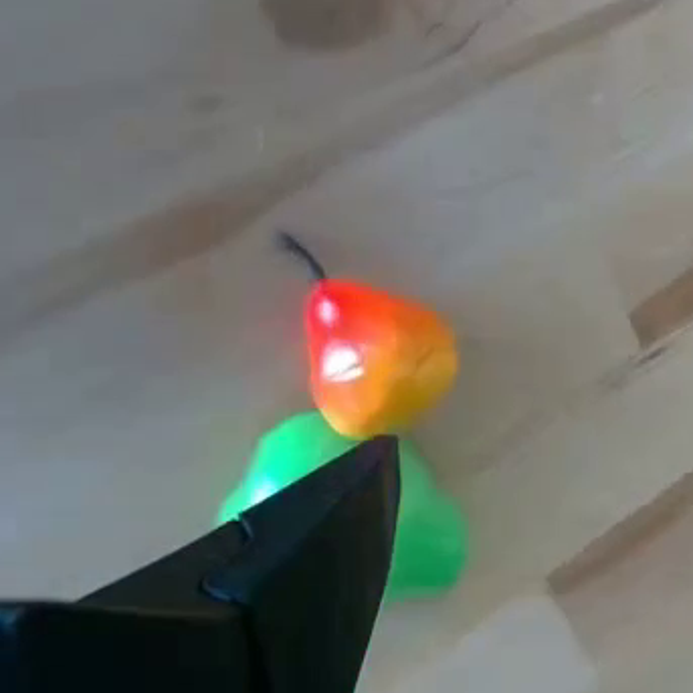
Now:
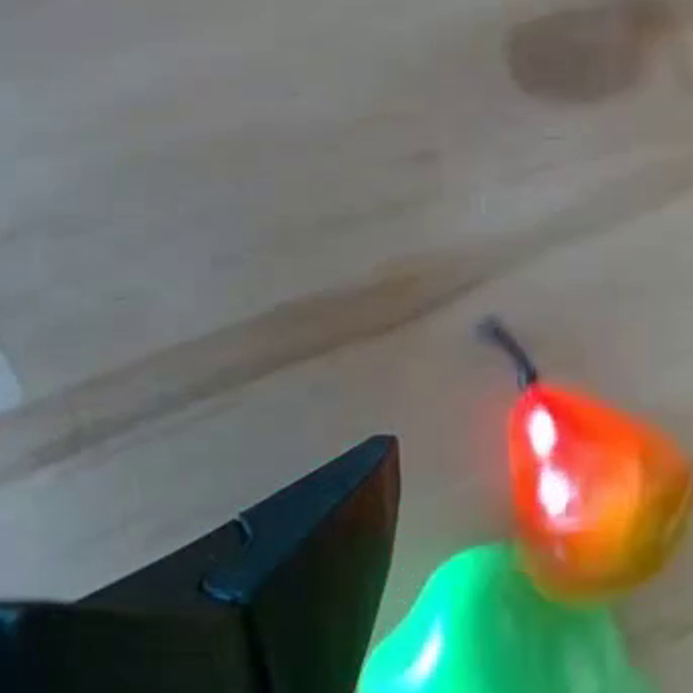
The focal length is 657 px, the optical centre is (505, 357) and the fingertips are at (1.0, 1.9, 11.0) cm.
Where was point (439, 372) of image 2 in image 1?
[246, 278]
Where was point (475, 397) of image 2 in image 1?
[279, 294]
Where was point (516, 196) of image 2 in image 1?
[291, 131]
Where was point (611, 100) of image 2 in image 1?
[361, 45]
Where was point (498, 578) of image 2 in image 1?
[317, 437]
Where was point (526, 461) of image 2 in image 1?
[316, 337]
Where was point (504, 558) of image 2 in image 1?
[317, 421]
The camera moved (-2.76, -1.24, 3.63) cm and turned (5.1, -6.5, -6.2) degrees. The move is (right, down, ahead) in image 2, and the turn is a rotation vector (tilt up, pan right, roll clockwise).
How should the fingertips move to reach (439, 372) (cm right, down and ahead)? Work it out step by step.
In image 1: (246, 278)
Lens distortion: small
Corrected for the turn = (246, 278) rotated by (-5.1, 6.5, 6.2) degrees = (337, 316)
Shift in x = 337 - 439 = -102 px
Pixels from centre = 337 - 505 = -168 px
Depth = (focal length * move right - pixels from centre * move ahead) / shift = (657 * (-2.76) - (-168) * 3.63) / (-102) = (-1813.32 - (-609.84)) / (-102) = -1203.48 / (-102) = 11.8 cm
Right of the camera = (x - centre x) * depth / focal length = (439 - 505) * 11.8 / 657 = -1.2 cm
Down from the camera = (y - centre y) * depth / focal length = (372 - 357) * 11.8 / 657 = 0.3 cm
From the fingertips = (right, down, depth) - fingertips = (-1.2, 0.3, 11.8) - (1.0, 1.9, 11.0) = (-2.2, -1.6, 0.8) cm
Would the fingertips close on that exact spot? maybe
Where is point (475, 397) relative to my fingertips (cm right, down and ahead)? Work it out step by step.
In image 1: (279, 294)
Lens distortion: small
Corrected for the turn = (279, 294) rotated by (-5.1, 6.5, 6.2) degrees = (365, 334)
Shift in x = 365 - 475 = -110 px
Pixels from centre = 365 - 505 = -140 px
Depth = (focal length * move right - pixels from centre * move ahead) / shift = (657 * (-2.76) - (-140) * 3.63) / (-110) = (-1813.32 - (-508.2)) / (-110) = -1305.12 / (-110) = 11.9 cm
Right of the camera = (x - centre x) * depth / focal length = (475 - 505) * 11.9 / 657 = -0.5 cm
Down from the camera = (y - centre y) * depth / focal length = (397 - 357) * 11.9 / 657 = 0.7 cm
From the fingertips = (right, down, depth) - fingertips = (-0.5, 0.7, 11.9) - (1.0, 1.9, 11.0) = (-1.5, -1.2, 0.9) cm
Would the fingertips close on that exact spot? maybe
